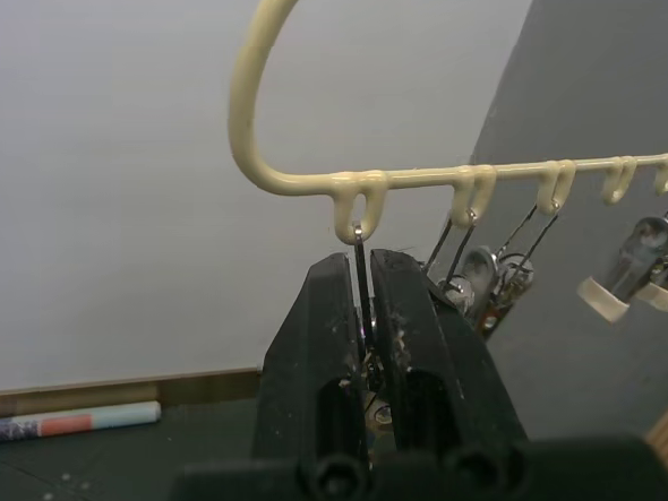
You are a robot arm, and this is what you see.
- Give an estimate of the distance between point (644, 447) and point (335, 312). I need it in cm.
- Around 4.6 centimetres.
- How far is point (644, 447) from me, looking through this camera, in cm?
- About 4.9 centimetres from the camera.
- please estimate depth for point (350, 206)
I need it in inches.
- 4.3 inches, roughly.
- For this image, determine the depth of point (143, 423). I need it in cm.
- 93.8 centimetres.
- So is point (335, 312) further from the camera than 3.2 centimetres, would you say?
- yes
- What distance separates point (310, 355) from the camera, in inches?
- Point (310, 355) sits about 2.7 inches away.
